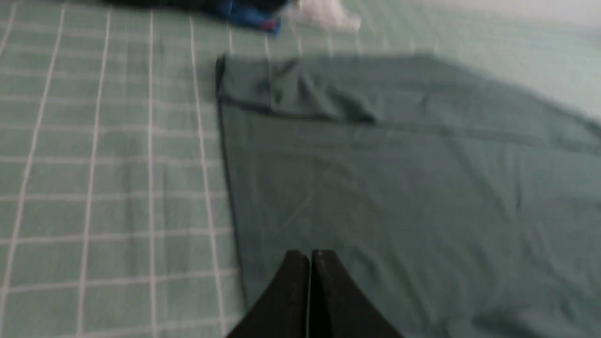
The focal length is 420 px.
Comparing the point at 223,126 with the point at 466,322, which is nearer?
the point at 466,322

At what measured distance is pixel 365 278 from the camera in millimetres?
364

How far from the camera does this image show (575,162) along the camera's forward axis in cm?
55.2

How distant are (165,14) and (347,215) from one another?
363 millimetres

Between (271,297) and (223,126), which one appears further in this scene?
(223,126)

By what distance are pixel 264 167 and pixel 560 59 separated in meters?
0.66

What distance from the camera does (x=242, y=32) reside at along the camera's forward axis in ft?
1.87

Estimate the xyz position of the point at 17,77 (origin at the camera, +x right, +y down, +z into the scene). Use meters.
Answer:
(-0.279, -0.095, 0.416)

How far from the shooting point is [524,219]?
0.46 m

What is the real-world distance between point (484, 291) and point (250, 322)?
35.8cm

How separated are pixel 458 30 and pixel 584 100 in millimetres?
236

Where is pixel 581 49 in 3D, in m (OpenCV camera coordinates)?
(0.556, -0.248, 0.844)

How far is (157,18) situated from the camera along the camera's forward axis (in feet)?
1.77

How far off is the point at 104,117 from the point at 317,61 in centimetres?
27.9

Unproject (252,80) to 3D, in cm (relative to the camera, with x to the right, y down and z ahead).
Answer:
(-5.9, -11.1, 50.1)

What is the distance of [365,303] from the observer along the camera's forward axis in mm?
85

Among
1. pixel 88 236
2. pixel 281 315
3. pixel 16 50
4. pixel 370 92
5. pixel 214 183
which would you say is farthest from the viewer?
pixel 370 92

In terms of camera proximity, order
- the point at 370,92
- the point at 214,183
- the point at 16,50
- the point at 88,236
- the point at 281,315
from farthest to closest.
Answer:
the point at 370,92 > the point at 16,50 > the point at 214,183 > the point at 88,236 > the point at 281,315

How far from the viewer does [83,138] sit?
0.39 metres

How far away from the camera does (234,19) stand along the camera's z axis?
56.7 cm

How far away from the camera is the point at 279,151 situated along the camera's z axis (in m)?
0.44

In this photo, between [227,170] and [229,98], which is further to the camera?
[229,98]

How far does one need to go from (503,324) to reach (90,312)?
329 mm
